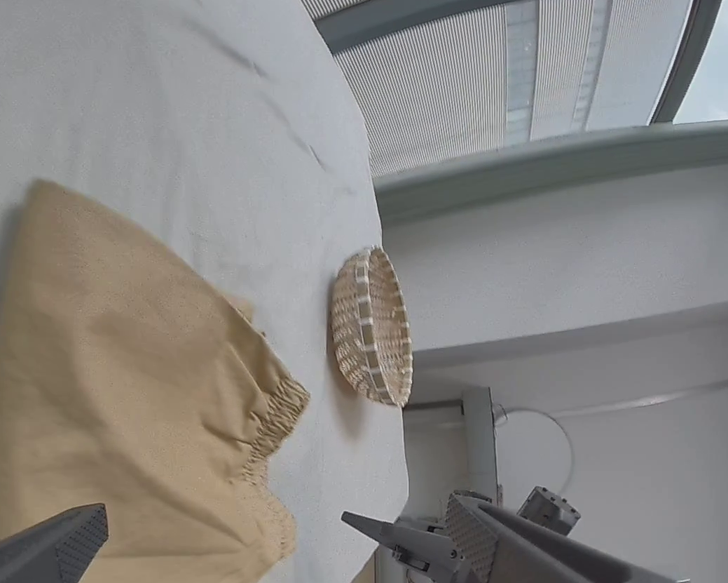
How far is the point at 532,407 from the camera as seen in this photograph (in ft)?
7.721

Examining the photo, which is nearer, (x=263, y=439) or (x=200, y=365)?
(x=200, y=365)

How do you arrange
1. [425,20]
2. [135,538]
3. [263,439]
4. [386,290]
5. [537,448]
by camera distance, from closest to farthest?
[135,538]
[263,439]
[386,290]
[425,20]
[537,448]

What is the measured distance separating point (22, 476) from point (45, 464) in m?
0.011

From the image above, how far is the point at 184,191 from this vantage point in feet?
0.897

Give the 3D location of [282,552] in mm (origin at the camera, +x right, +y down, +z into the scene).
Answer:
(-52, 194, 225)

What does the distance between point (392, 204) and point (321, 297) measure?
1510 millimetres

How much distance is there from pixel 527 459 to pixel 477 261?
141.6cm

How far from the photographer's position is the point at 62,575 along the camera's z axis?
4.5 centimetres

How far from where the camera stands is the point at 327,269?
59.0cm

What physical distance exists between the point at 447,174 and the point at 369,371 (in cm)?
147.2

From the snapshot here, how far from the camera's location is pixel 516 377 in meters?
2.383

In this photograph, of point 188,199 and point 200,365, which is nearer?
point 200,365

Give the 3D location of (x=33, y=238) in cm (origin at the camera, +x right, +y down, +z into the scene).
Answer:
(-14.7, -2.8, 12.0)

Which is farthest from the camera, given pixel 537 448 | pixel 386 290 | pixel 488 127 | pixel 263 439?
pixel 537 448

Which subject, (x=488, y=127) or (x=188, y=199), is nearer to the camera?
(x=188, y=199)

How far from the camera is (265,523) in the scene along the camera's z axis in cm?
21.8

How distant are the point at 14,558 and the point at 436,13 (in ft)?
4.764

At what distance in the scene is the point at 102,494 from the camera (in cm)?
11.1

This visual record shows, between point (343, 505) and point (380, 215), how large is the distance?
170.2 cm

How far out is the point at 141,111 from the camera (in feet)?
0.762

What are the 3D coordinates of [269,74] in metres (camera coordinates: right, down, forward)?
(-0.129, -0.339, 0.506)

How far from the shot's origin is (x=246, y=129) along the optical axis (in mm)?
404
